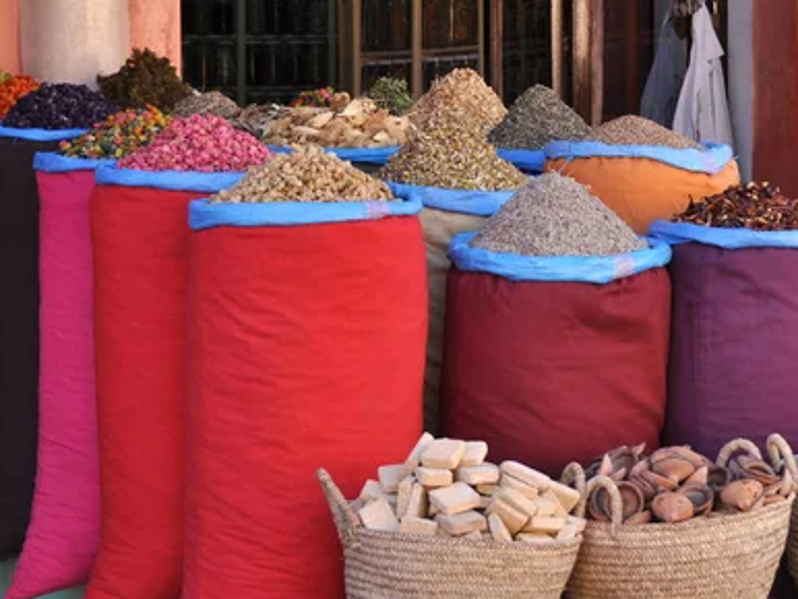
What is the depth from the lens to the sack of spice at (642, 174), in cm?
365.4
